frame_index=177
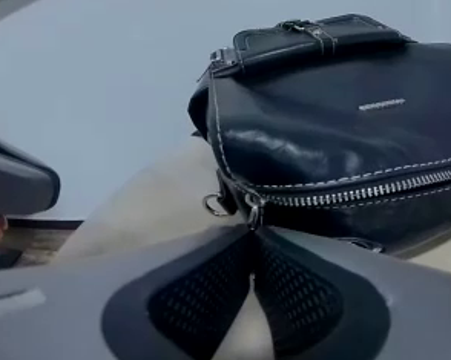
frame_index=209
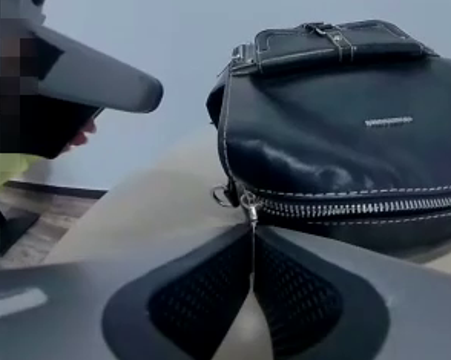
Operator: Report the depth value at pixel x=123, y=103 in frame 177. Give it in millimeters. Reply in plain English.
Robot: The depth of pixel x=123, y=103 in frame 177 is 948 millimeters.
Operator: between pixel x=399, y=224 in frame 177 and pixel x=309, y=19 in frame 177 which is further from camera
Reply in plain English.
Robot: Given pixel x=399, y=224 in frame 177 and pixel x=309, y=19 in frame 177, the farther one from the lens is pixel x=309, y=19 in frame 177.
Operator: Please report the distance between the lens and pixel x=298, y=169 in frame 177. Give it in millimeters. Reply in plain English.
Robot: The scene depth at pixel x=298, y=169 in frame 177 is 98 millimeters.
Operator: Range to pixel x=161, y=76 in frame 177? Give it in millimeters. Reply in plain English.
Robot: From where the picture was taken, pixel x=161, y=76 in frame 177 is about 880 millimeters away.
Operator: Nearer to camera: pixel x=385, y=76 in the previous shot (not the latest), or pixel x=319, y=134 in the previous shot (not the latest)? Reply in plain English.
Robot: Looking at pixel x=385, y=76 in the previous shot (not the latest) and pixel x=319, y=134 in the previous shot (not the latest), what sits nearer the lens is pixel x=319, y=134 in the previous shot (not the latest).
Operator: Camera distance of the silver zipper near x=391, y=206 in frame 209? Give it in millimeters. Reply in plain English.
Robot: The distance between the lens and the silver zipper near x=391, y=206 in frame 209 is 97 millimeters.
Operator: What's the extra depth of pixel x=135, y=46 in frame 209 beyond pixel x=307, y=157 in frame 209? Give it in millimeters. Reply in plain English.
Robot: The front-to-back separation from pixel x=307, y=157 in frame 209 back to pixel x=135, y=46 in frame 209 is 762 millimeters.
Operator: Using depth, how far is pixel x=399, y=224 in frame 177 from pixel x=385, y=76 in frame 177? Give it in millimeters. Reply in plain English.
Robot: The estimated distance from pixel x=385, y=76 in frame 177 to pixel x=399, y=224 in frame 177 is 128 millimeters.
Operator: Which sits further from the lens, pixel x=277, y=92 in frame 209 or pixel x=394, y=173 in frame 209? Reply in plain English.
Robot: Of pixel x=394, y=173 in frame 209 and pixel x=277, y=92 in frame 209, the one with the larger depth is pixel x=277, y=92 in frame 209.
